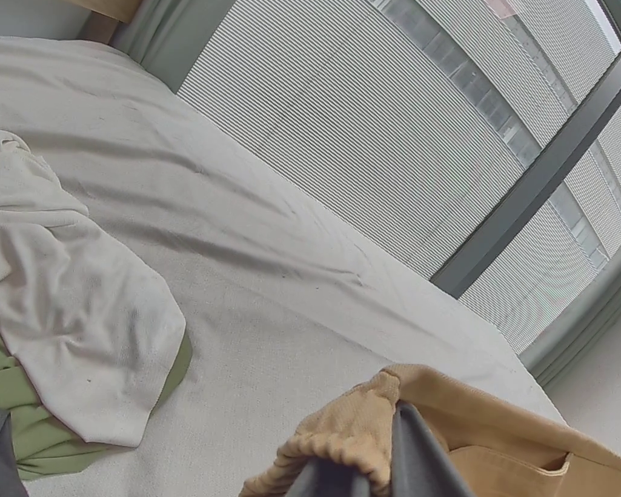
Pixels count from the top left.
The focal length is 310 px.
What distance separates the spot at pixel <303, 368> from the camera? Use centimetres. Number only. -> 34.8
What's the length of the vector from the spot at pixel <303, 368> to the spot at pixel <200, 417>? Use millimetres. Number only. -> 143
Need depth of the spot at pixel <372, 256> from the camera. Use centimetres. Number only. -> 95.7
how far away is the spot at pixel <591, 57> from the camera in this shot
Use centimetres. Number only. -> 94.4
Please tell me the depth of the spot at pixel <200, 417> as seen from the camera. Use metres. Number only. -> 0.230
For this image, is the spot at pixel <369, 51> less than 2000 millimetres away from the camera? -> Yes.
